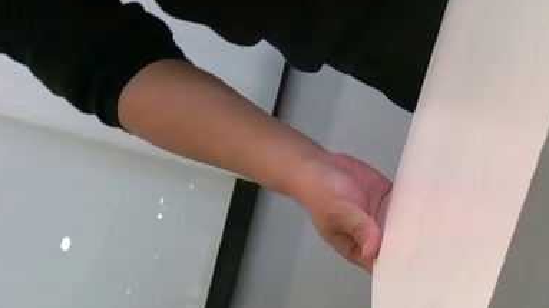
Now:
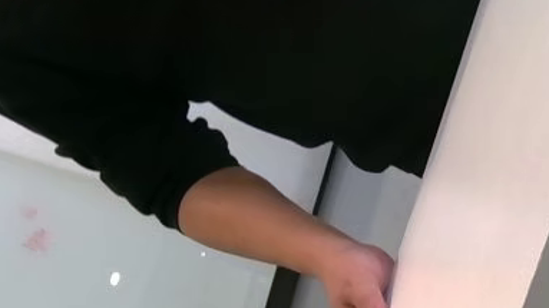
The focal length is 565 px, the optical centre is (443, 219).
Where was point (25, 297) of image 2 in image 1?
out of view
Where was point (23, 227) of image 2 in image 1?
out of view
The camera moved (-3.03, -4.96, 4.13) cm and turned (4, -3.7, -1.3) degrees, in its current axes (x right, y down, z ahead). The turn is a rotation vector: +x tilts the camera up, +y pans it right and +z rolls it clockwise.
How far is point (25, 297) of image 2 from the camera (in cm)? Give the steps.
In image 1: out of view, so can't triangulate
Estimated depth: about 120.8 cm
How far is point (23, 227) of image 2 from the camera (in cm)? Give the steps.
In image 1: out of view, so can't triangulate
Estimated depth: about 119.2 cm
